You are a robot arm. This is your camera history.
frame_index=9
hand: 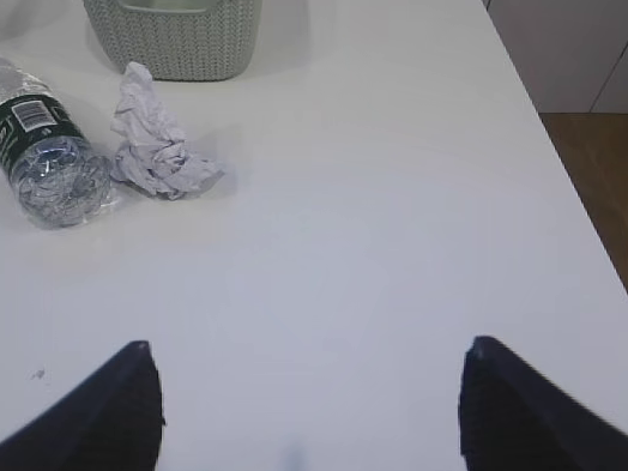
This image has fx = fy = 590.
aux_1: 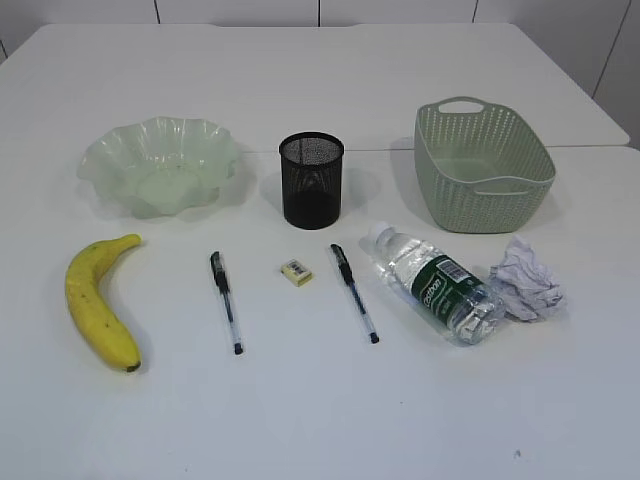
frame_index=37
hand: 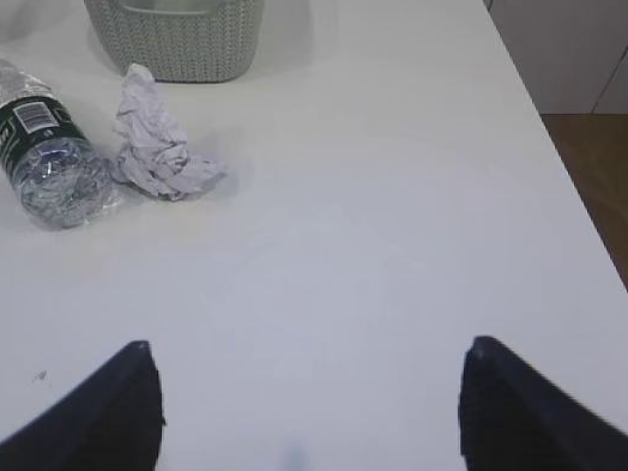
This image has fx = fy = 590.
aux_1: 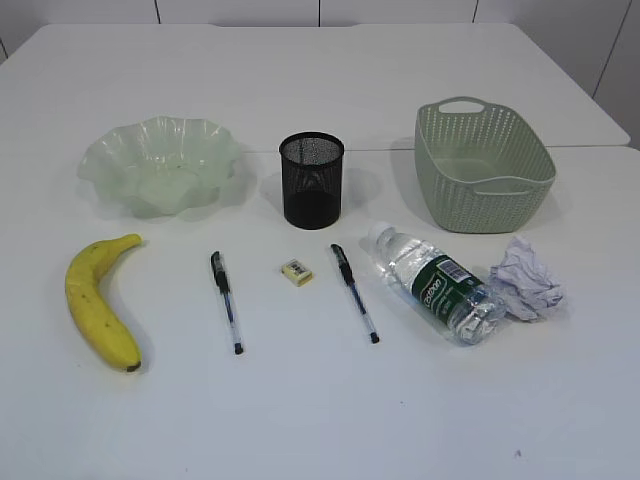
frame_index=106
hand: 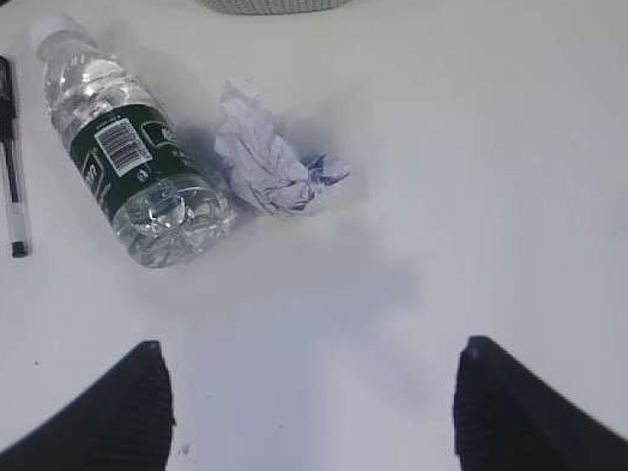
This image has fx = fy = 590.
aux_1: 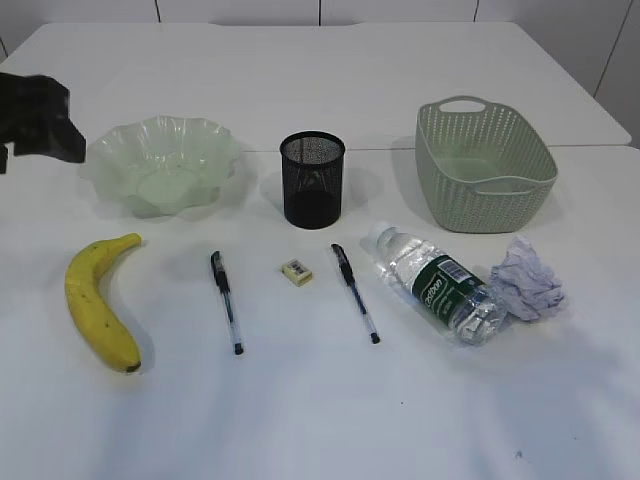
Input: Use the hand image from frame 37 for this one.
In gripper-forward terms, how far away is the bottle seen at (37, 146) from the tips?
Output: approx. 28.1 cm
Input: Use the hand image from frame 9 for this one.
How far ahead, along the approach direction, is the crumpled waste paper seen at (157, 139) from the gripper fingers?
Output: approx. 29.5 cm
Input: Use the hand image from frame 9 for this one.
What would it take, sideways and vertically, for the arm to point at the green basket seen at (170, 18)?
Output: left 10.1 cm / up 3.4 cm
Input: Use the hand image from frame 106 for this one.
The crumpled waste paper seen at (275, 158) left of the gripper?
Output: yep
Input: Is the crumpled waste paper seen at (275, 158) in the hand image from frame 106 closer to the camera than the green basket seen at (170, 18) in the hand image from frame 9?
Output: yep
